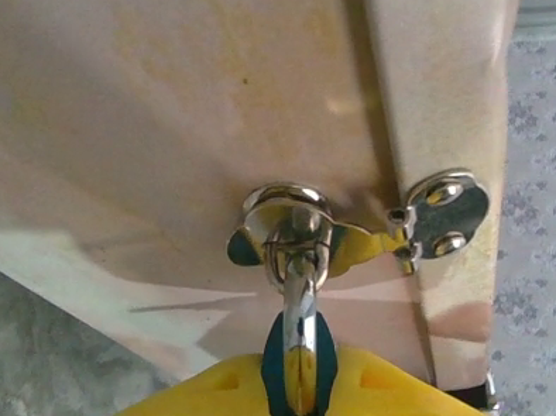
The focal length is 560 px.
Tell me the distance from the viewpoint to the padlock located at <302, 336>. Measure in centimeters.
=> 7.8 centimeters
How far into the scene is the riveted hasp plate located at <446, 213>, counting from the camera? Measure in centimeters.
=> 8.3 centimeters
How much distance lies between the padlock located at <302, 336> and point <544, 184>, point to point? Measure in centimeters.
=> 66.0 centimeters
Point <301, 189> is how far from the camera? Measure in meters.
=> 0.083 meters
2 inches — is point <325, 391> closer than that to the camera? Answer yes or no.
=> no
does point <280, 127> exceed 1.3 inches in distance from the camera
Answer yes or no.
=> yes
